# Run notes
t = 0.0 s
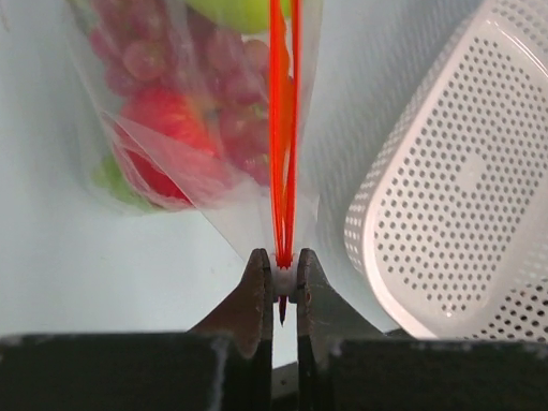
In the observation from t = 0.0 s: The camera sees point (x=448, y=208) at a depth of 408 millimeters.
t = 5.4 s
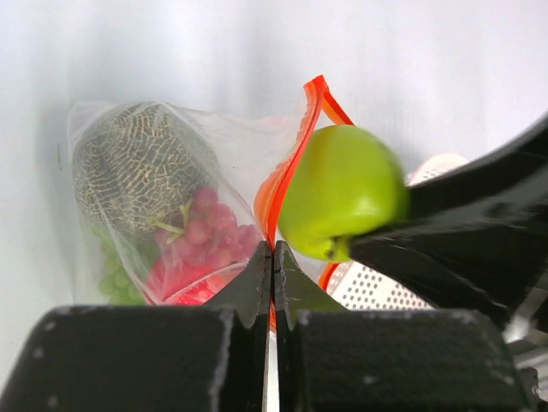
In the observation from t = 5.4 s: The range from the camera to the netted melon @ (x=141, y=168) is 319 millimeters.
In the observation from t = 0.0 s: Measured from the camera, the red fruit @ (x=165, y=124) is 254 millimeters away.
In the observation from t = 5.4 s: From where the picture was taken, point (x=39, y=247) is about 302 millimeters away.
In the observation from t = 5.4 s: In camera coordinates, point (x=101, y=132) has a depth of 313 millimeters.
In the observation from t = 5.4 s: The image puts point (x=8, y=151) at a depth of 294 millimeters.
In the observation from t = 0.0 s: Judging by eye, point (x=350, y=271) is 382 millimeters from the camera.
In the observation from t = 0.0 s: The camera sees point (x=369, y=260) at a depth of 289 millimeters.
